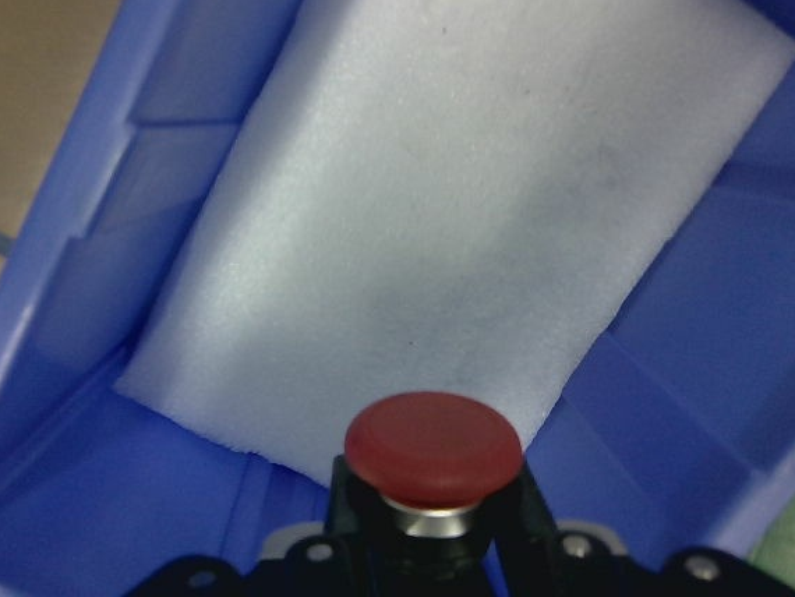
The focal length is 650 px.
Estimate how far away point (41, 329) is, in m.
0.162
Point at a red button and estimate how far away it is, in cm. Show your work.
Pixel: (431, 449)
Edges: (345, 450), (520, 450)
Size in the image = 520 − 345 = 175 px
True size ≈ 4.1 cm
Distance from the camera = focal length × true size ÷ size in the image = 650 × 4.1 ÷ 175 = 15.2 cm
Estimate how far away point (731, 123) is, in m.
0.250
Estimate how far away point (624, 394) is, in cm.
23.7
